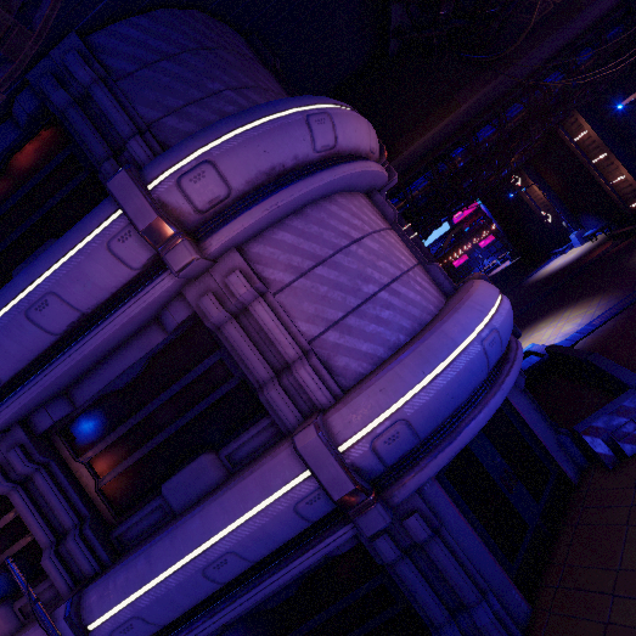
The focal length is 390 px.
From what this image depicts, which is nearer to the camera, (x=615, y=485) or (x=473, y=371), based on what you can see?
(x=473, y=371)

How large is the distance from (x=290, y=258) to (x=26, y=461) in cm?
579

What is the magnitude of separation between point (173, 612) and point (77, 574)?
223cm

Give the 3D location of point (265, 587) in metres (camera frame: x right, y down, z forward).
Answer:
(-0.78, 4.08, 5.99)

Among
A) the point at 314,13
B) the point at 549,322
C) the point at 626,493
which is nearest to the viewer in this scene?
the point at 626,493

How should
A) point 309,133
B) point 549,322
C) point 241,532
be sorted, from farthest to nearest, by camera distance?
point 549,322 → point 309,133 → point 241,532

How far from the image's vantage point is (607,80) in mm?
17488

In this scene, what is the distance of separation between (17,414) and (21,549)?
9.89ft

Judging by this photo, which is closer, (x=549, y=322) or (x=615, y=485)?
(x=615, y=485)

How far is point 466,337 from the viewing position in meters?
6.06

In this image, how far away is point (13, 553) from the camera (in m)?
7.68

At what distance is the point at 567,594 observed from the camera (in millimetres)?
6222

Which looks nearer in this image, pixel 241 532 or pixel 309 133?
pixel 241 532

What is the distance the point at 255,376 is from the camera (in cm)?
646

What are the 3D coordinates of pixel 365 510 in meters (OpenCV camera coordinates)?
(0.68, 2.69, 5.49)

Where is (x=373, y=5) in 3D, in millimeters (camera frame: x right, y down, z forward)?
(1683, -9298, 11367)

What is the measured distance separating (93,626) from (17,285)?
17.6 ft

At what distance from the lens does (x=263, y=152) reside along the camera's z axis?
6.00 meters

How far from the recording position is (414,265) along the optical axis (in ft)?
26.6

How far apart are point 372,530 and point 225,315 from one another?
390 cm

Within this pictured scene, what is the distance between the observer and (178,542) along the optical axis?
5.90 meters

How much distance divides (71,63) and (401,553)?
9.65m

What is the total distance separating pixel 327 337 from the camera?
652cm
